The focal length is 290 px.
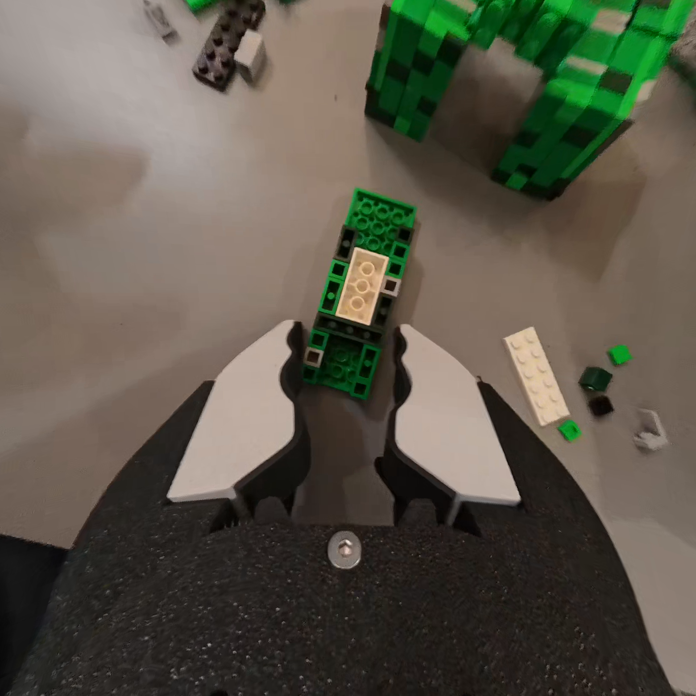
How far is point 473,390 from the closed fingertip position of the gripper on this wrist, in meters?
0.070

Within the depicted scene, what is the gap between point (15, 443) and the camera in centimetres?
13.9

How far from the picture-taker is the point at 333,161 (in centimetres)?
14.8

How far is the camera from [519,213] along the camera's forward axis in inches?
6.01

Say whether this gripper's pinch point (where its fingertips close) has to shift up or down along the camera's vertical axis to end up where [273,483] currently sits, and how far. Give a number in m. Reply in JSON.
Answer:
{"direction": "down", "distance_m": 0.041}

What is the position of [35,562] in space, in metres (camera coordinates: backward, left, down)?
(-0.145, 0.155, 0.106)

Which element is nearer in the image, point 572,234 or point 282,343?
point 282,343

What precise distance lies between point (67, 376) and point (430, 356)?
0.553 ft

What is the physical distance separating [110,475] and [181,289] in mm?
96

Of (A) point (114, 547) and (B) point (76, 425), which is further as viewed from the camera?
(B) point (76, 425)

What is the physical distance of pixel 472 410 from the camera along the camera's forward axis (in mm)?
82

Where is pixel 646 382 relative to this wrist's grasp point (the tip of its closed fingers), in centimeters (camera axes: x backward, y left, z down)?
(-1.1, -15.7, 2.8)

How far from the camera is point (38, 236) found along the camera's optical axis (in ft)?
0.460

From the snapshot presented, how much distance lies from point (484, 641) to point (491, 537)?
0.057 ft

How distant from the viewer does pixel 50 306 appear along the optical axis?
140 mm

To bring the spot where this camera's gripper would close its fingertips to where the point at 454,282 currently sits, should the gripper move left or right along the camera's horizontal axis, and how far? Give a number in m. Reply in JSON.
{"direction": "right", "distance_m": 0.055}

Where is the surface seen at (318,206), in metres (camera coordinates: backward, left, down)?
(-0.148, 0.015, -0.072)

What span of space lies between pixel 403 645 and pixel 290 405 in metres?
0.055

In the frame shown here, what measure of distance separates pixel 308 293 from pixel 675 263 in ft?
0.641

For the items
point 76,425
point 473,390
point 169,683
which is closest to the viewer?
point 169,683

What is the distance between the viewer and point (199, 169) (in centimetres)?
14.5

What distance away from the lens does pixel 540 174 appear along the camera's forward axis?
136mm

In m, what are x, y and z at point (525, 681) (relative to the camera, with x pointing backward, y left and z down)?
(-0.037, -0.023, 0.043)

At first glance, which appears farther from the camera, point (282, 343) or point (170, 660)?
point (282, 343)

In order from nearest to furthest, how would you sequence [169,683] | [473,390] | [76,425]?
[169,683], [473,390], [76,425]

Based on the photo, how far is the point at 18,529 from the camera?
5.44 inches

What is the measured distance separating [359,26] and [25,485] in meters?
0.280
